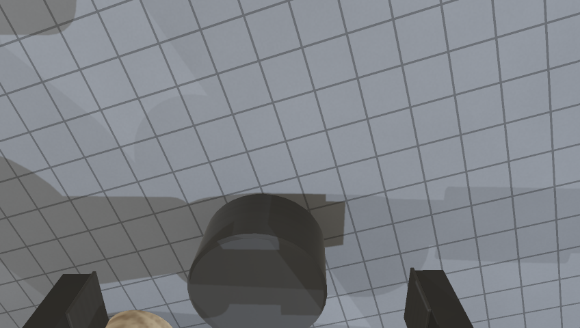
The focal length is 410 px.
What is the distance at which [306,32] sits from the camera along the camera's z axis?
117 millimetres

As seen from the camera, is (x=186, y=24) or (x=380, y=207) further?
(x=380, y=207)

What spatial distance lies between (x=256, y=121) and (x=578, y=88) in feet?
0.317

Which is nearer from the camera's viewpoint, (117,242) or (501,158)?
(501,158)

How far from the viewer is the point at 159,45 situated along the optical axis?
121mm

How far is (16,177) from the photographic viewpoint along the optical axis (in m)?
0.142

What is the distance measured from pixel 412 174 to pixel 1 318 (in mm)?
175

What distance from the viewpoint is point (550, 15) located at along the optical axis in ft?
0.370

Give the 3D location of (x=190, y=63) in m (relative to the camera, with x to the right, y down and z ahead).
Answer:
(-0.030, -0.030, 0.123)

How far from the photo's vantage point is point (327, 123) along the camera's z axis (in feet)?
0.422

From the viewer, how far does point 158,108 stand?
129mm

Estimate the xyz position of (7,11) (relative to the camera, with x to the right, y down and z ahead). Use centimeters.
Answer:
(-8.2, -4.4, 11.9)

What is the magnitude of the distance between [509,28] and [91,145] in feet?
0.434

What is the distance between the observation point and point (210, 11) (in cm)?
11.6

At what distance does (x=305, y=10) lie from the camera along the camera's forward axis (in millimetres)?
115

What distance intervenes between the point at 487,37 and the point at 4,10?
13.9 cm

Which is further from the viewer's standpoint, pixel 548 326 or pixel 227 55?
pixel 548 326
